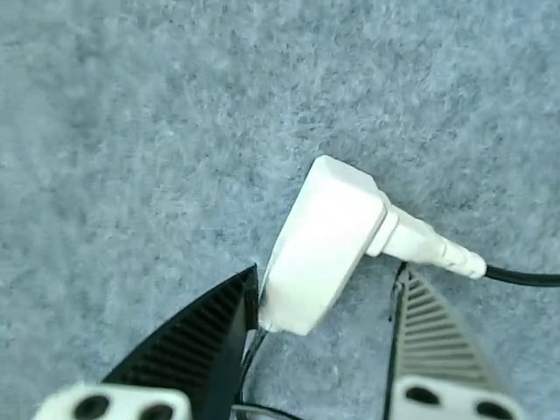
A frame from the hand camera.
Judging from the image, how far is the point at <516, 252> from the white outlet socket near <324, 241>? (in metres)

0.079m

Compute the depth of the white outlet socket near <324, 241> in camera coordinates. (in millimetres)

109mm

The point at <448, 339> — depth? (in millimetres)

91mm

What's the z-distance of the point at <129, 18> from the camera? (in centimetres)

10.6cm

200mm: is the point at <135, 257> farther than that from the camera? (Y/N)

N

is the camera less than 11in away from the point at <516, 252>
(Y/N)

Y

